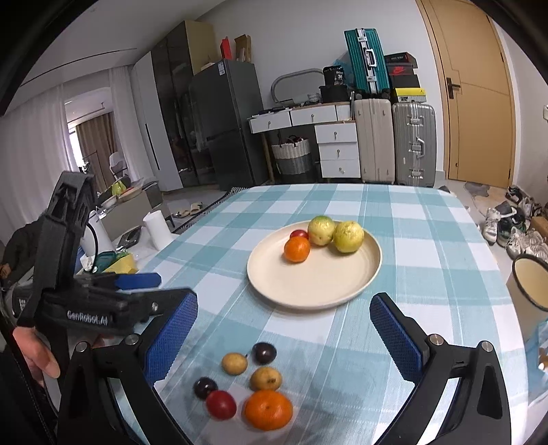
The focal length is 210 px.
Q1. Would a camera move just long enough to touch the red tomato at (219, 402) be too short to touch the orange at (297, 248)?
A1. Yes

Q2. A gripper starting at the camera moves straight at a fixed speed. Which of the orange at (297, 248) or the red tomato at (219, 402) takes less time to reach?
A2. The red tomato

